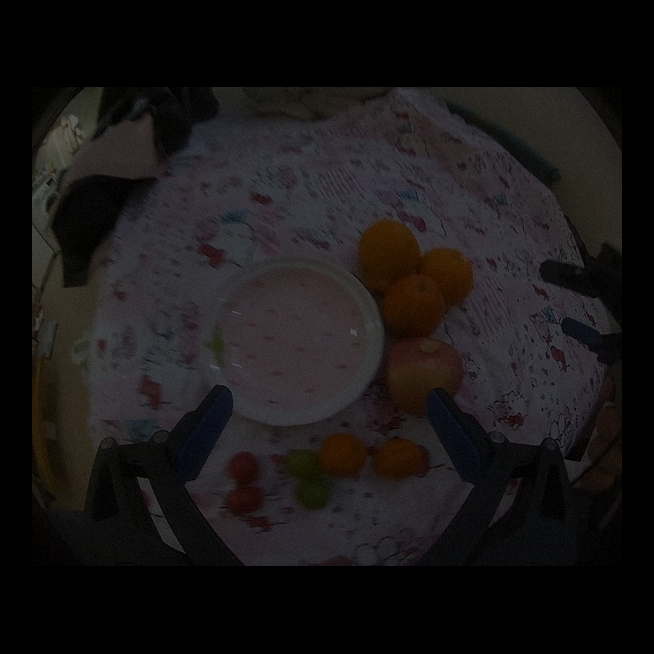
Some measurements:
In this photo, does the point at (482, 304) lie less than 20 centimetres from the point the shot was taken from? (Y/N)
N
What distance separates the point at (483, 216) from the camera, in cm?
around 39.2 centimetres
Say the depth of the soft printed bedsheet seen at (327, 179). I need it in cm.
around 39.7 centimetres
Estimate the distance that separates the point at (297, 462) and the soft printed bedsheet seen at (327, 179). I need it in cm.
around 47.5 centimetres
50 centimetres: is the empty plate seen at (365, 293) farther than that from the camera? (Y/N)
N
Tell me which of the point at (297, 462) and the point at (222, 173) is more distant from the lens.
the point at (222, 173)
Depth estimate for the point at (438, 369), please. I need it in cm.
around 17.8 centimetres
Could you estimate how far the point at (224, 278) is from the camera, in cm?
around 27.8 centimetres
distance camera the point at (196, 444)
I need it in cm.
around 6.8 centimetres
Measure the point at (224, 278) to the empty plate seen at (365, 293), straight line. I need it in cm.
around 18.5 centimetres
